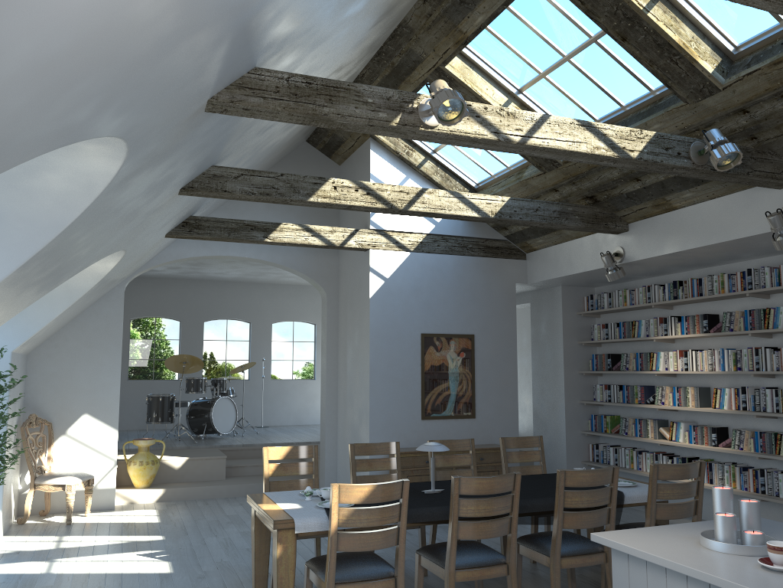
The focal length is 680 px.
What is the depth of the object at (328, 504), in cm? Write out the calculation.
Edges: (316, 505), (354, 505)
Physical size: about 24.8 cm
Size in pixels = 354 - 316 = 38 px
Distance from the camera = focal length * physical size / size in pixels = 680 * 24.8 / 38 = 443.8 cm
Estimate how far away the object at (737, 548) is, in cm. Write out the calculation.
Edges: (701, 536), (767, 555)
Physical size: about 29.4 cm
Size in pixels = sqrt((767 - 701)^2 + (555 - 536)^2) = 69 px
Distance from the camera = focal length * physical size / size in pixels = 680 * 29.4 / 69 = 289.7 cm
